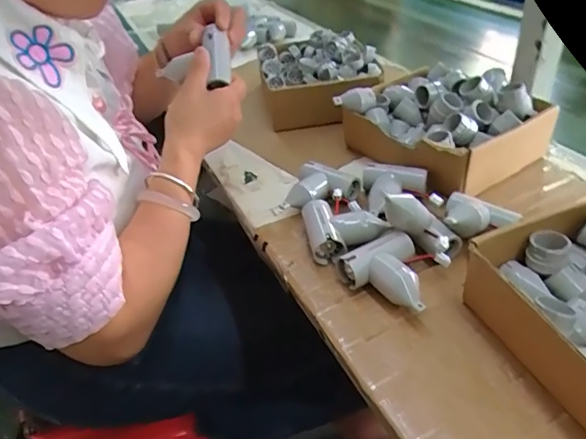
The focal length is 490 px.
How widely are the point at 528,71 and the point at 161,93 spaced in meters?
0.545

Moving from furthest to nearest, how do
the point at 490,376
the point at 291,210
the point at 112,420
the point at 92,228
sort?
the point at 112,420 → the point at 291,210 → the point at 92,228 → the point at 490,376

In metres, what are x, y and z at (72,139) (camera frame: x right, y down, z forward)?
(-0.188, -0.068, 0.417)

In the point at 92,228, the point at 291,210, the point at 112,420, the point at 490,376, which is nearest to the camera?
the point at 490,376

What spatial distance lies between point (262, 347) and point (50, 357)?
27.7 cm

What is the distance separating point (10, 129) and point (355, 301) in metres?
0.326

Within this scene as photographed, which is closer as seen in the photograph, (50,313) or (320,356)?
(50,313)

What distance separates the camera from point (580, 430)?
36.0 cm

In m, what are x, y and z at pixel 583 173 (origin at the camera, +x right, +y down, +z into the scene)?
(0.367, -0.058, 0.620)

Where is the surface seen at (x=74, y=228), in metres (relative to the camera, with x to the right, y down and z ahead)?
(-0.181, 0.007, 0.406)

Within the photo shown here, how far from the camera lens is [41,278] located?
0.405 metres

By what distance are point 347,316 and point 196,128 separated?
26.4 centimetres

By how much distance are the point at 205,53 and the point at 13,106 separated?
0.238 meters

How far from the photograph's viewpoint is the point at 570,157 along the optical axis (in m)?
0.641

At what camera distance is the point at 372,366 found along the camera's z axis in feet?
1.344

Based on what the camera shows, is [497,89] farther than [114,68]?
No

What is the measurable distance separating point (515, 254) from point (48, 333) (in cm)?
43.0

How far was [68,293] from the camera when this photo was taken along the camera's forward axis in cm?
42.8

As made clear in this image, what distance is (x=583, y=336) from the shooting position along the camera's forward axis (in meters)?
0.392

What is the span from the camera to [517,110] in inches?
23.69

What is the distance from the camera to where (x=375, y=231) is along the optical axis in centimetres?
51.8

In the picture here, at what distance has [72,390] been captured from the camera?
598mm

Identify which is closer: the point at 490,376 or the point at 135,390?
the point at 490,376
